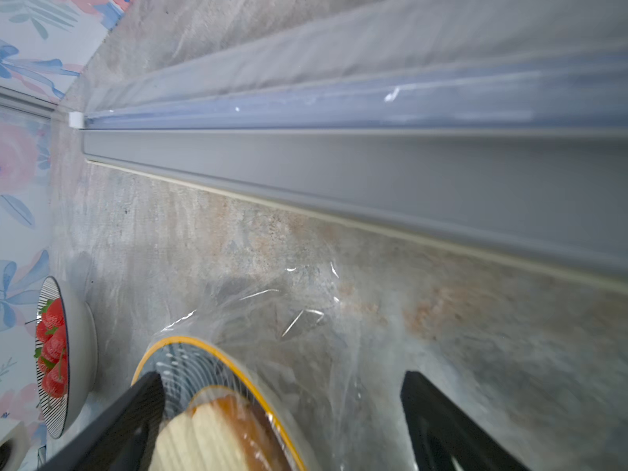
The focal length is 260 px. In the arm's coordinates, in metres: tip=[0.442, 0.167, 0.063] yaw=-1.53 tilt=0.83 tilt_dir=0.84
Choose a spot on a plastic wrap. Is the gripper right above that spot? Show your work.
Plastic wrap: at (271, 326)
Where the gripper would land: (349, 349)
Error right in the image ≈ -0.053 m
Error up in the image ≈ 0.003 m
Image right, in the arm's axes = (cos(yaw), sin(yaw)) = (cos(-1.53), sin(-1.53)) = (0.041, -0.999)
Image up, in the arm's axes = (-sin(yaw), cos(yaw)) = (0.999, 0.041)
Move = error right × image right + error up × image up = -0.053 × (0.041, -0.999) + 0.003 × (0.999, 0.041) = (0.001, 0.053) m
Goal = tip + move = (0.442, 0.167) + (0.001, 0.053) = (0.443, 0.220) m
Length of the move = √(0.001² + 0.053²) = 0.053 m
Lined up (within 0.02 m)? 0.053 ≥ 0.02, so no
